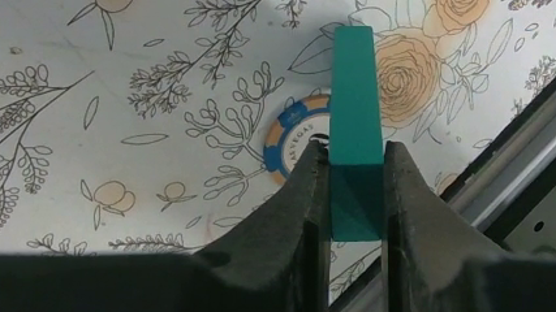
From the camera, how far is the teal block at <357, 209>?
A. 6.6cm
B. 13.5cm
B.
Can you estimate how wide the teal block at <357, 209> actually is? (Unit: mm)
13mm
